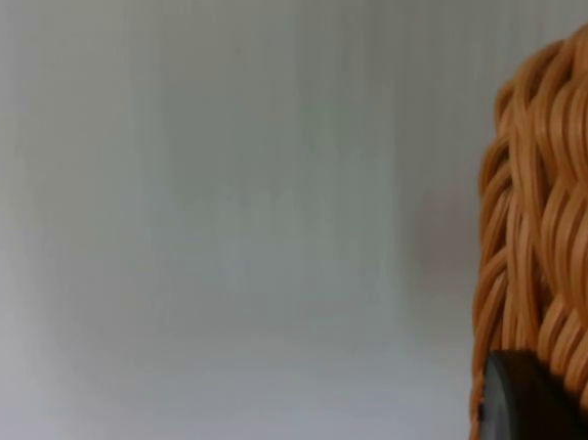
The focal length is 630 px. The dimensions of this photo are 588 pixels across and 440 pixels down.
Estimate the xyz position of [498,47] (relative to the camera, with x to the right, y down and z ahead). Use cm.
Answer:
(8.2, -6.9, 25.3)

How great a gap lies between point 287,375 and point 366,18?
5.29 inches

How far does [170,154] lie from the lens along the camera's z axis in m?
0.205

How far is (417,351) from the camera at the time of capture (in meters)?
0.262

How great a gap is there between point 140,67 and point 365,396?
152mm

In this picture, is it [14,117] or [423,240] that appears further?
[423,240]

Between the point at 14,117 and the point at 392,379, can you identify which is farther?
the point at 392,379

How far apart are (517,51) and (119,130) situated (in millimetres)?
163

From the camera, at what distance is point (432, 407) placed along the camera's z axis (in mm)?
270

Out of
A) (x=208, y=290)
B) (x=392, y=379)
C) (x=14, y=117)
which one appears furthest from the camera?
(x=392, y=379)

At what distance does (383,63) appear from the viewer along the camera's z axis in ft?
0.762

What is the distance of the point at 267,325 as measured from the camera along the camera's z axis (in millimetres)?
231

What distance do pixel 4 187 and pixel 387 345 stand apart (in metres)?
0.153

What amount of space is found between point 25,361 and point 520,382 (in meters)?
0.149

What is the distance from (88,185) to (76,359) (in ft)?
0.185

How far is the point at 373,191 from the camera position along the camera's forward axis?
240 mm

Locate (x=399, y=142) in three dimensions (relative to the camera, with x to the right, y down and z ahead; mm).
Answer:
(40, -30, 241)

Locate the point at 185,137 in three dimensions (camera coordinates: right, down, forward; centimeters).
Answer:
(-3.5, -2.7, 20.6)

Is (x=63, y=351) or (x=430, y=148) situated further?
(x=430, y=148)

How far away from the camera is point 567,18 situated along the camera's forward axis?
265 mm

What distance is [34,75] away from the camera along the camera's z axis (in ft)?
0.607

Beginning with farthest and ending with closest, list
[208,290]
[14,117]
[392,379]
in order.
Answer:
[392,379], [208,290], [14,117]

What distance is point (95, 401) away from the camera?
0.209m
